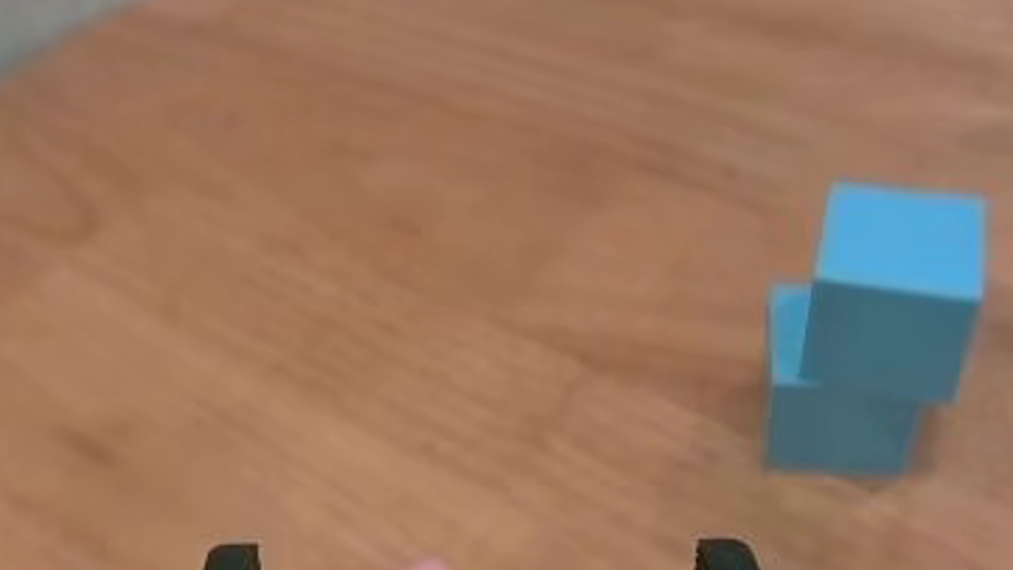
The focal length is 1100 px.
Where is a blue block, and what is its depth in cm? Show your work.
Pixel: (899, 273)
Endpoints: (881, 395), (913, 193)
Apparent size = sqrt((913 - 881)^2 + (395 - 193)^2) = 205 px
Actual size ≈ 4.2 cm
Depth = focal length * actual size / apparent size = 1100 * 4.2 / 205 = 22.5 cm
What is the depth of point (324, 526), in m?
0.259
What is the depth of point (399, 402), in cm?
28.4
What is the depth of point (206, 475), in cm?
27.5
